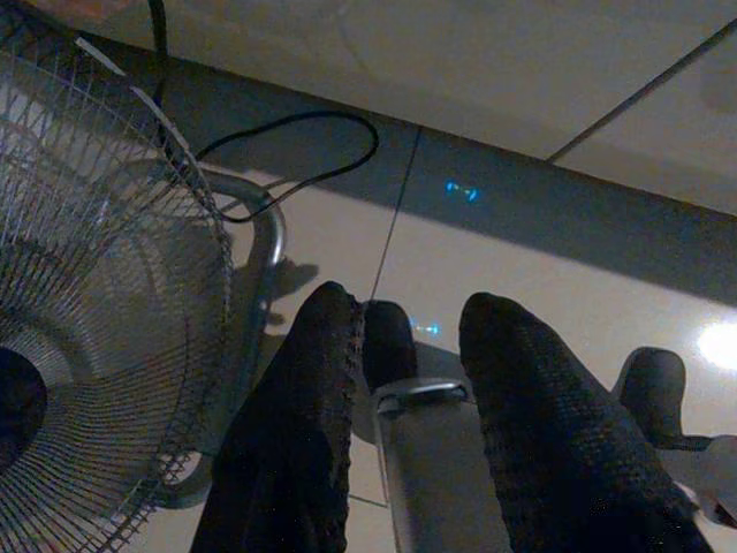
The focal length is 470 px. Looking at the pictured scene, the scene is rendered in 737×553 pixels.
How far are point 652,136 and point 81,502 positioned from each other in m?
0.53

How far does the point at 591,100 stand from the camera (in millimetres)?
384

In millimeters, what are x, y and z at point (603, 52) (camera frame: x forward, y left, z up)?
(316, -158, 158)

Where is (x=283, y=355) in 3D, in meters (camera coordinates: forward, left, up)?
(0.074, 0.014, -0.012)

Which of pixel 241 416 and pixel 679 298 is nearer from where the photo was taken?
pixel 241 416

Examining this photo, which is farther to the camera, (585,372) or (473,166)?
(473,166)

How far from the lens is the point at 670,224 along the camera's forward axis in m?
0.58

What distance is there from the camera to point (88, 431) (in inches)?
12.44

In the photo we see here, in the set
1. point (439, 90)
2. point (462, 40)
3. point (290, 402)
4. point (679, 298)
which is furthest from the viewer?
point (679, 298)

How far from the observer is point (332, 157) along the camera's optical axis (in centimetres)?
58.8

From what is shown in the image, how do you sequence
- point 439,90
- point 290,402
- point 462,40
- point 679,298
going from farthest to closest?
point 679,298 → point 439,90 → point 462,40 → point 290,402

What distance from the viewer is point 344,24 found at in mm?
375

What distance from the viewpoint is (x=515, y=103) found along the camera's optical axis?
0.42 meters

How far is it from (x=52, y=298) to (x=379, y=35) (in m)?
0.32

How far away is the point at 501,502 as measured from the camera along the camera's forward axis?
0.07 m

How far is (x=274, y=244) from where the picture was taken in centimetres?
58.1

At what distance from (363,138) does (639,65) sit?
335 millimetres

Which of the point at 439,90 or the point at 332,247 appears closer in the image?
the point at 439,90

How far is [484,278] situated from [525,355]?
0.53m

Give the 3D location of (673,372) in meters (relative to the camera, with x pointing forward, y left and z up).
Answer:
(0.581, -0.374, -0.113)

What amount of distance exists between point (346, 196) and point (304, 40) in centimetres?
20.8

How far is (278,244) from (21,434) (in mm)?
339

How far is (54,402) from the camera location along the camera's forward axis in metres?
0.32
